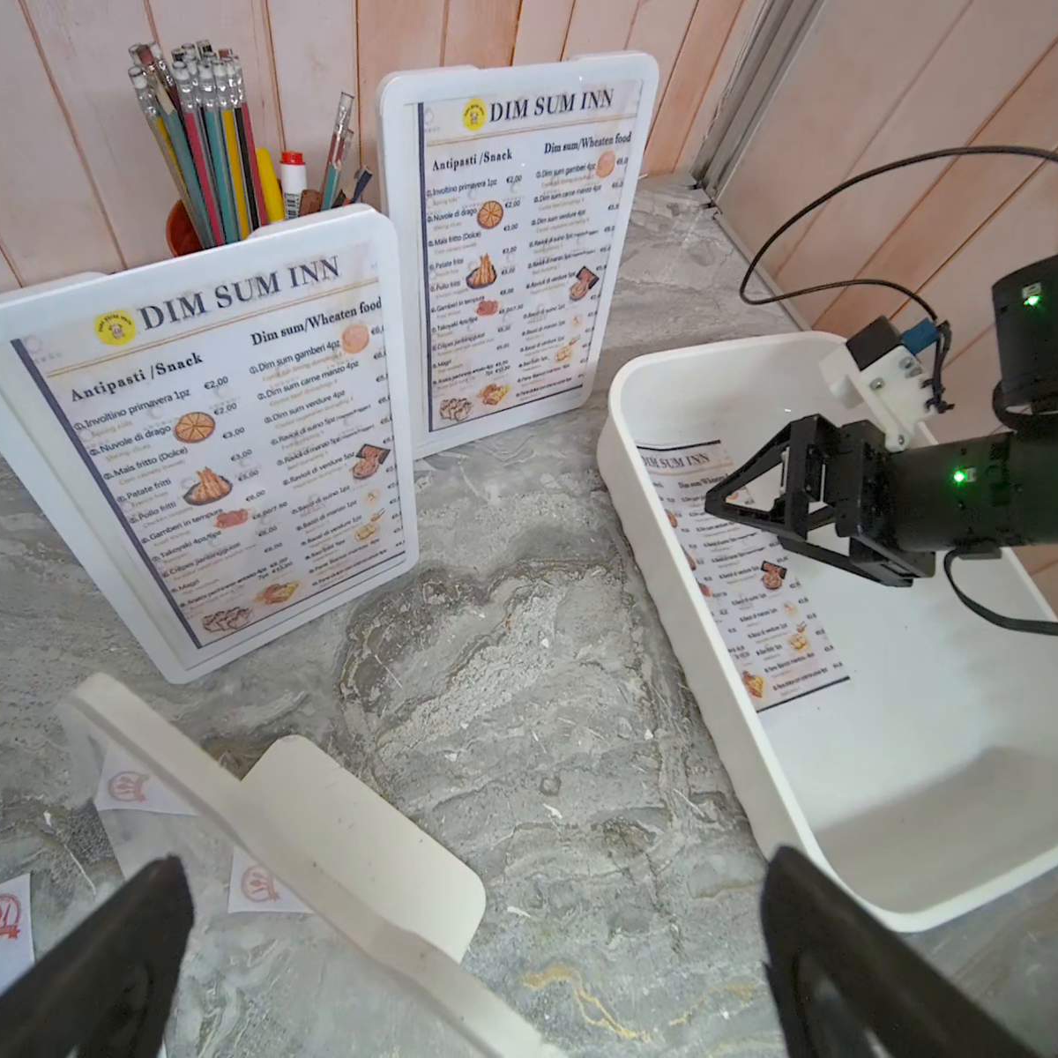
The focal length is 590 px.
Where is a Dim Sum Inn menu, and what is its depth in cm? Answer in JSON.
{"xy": [778, 644], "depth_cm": 42.2}
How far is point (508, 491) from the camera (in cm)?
44.0
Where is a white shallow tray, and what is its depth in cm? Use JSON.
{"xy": [955, 769], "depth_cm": 40.5}
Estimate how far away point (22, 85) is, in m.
0.373
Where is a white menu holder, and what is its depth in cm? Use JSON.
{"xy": [514, 148], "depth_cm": 31.8}
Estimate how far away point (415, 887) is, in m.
0.321
